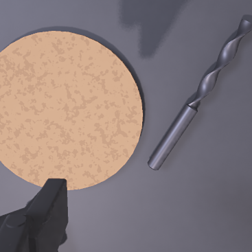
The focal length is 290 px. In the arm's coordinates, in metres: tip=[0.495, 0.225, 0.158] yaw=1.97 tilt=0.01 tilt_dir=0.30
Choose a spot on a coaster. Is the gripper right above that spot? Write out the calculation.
Coaster: at (60, 109)
Where the gripper would land: (153, 129)
Gap right in the picture ≈ -0.053 m
Gap up in the picture ≈ 0.013 m
Picture right, in the arm's axes = (cos(yaw), sin(yaw)) = (cos(1.97), sin(1.97)) = (-0.389, 0.921)
Picture up, in the arm's axes = (-sin(yaw), cos(yaw)) = (-0.921, -0.389)
Move = gap right × picture right + gap up × picture up = -0.053 × (-0.389, 0.921) + 0.013 × (-0.921, -0.389) = (0.009, -0.054) m
Target = tip + move = (0.495, 0.225) + (0.009, -0.054) = (0.504, 0.171) m
Length of the move = √(0.009² + (-0.054)²) = 0.055 m
Lined up (within 0.02 m)? 0.055 ≥ 0.02, so no
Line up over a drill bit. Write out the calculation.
Drill bit: at (201, 92)
Where the gripper would land: (153, 129)
Gap right in the picture ≈ 0.026 m
Gap up in the picture ≈ 0.025 m
Picture right, in the arm's axes = (cos(yaw), sin(yaw)) = (cos(1.97), sin(1.97)) = (-0.389, 0.921)
Picture up, in the arm's axes = (-sin(yaw), cos(yaw)) = (-0.921, -0.389)
Move = gap right × picture right + gap up × picture up = 0.026 × (-0.389, 0.921) + 0.025 × (-0.921, -0.389) = (-0.033, 0.014) m
Target = tip + move = (0.495, 0.225) + (-0.033, 0.014) = (0.462, 0.239) m
Length of the move = √((-0.033)² + 0.014²) = 0.036 m
Lined up before the move (within 0.02 m)? 0.036 ≥ 0.02, so no
